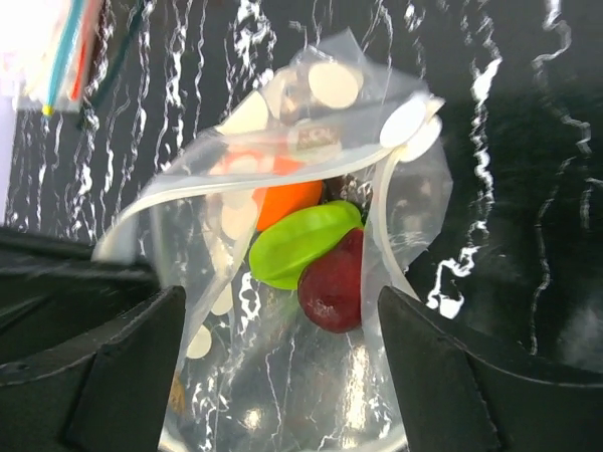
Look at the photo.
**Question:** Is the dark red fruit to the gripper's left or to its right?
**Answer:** right

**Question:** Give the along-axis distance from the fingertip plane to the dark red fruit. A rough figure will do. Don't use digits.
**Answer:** six centimetres

